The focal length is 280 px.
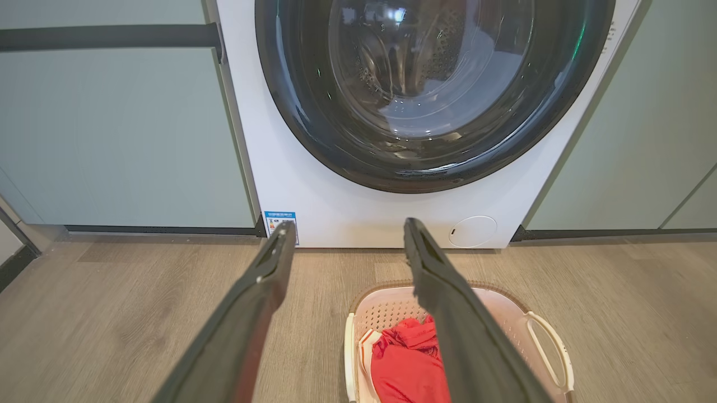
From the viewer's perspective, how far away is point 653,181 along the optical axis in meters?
0.610

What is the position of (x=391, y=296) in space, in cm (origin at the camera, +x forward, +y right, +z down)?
(47.4, 5.9, 17.8)

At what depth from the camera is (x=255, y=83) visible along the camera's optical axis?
0.420 meters

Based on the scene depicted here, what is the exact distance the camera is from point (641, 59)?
43.7 cm

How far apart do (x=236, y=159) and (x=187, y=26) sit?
0.224 m

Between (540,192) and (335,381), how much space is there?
1.865 ft

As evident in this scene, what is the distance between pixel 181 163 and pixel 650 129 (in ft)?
3.038

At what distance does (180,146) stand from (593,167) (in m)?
0.830

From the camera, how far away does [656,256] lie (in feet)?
2.462

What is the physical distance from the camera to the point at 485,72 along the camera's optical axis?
0.440m

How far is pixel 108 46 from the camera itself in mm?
386

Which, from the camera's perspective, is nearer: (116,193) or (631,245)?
(116,193)

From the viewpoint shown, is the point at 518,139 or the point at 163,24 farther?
the point at 518,139

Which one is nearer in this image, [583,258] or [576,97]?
[576,97]

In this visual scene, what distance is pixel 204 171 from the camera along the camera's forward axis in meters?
0.534

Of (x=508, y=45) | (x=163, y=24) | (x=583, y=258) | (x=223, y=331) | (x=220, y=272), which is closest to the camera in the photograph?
(x=223, y=331)

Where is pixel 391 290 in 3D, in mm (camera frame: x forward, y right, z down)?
(466, 57, 166)

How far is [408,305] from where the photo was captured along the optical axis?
1.614 ft

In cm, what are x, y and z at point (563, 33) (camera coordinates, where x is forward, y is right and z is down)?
(38.0, 29.3, -22.8)

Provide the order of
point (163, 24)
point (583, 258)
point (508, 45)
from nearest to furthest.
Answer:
point (163, 24) < point (508, 45) < point (583, 258)

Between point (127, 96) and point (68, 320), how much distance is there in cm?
48.4

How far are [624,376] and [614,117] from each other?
500 mm

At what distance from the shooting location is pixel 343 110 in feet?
1.497
